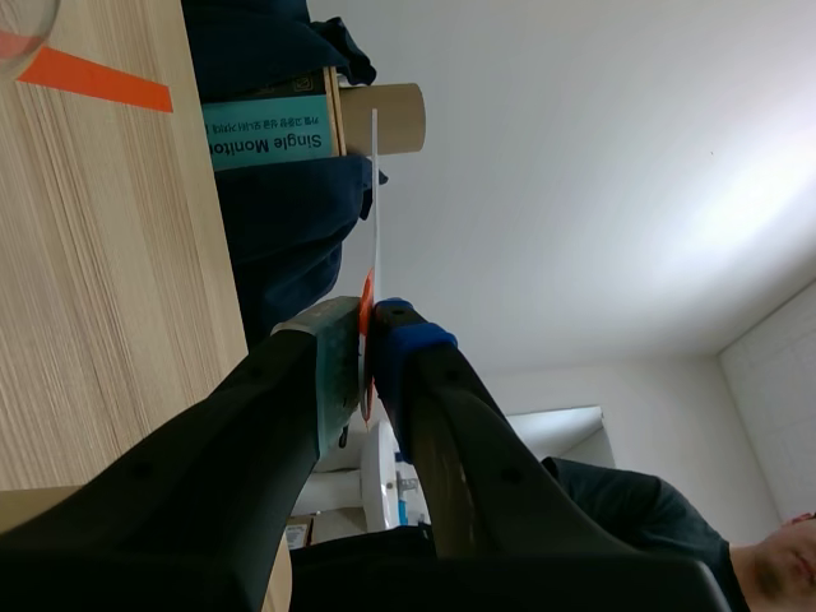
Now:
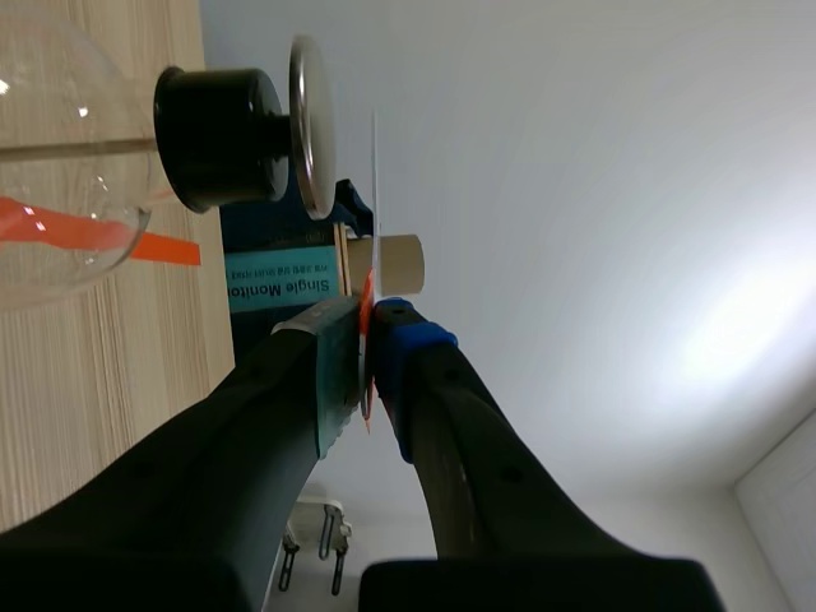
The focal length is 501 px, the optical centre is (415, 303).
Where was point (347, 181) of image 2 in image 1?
[338, 19]
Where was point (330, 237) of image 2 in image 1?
[321, 85]
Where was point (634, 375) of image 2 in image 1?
[636, 247]
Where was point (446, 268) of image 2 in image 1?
[448, 130]
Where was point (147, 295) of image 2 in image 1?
[110, 142]
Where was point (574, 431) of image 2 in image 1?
[570, 302]
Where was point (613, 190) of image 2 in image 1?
[638, 39]
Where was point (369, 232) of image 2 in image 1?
[363, 83]
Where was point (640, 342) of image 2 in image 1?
[647, 213]
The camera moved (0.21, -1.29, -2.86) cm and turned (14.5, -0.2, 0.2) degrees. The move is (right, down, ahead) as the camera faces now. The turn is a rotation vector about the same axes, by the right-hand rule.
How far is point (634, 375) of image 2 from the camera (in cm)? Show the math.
Same point in image 1: (636, 247)
Lens distortion: small
Corrected for the turn = (636, 247) rotated by (-14.5, 0.2, -0.2) degrees = (639, 374)
Disparity in x = 639 - 634 = 5 px, too small to triangulate
Estimated depth ≈ 156.5 cm
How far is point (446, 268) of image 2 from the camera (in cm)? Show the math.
Same point in image 1: (448, 130)
Lens distortion: small
Corrected for the turn = (448, 130) rotated by (-14.5, 0.2, -0.2) degrees = (448, 263)
Disparity in y = 263 - 268 = -5 px, too small to triangulate
Estimated depth ≈ 119.8 cm
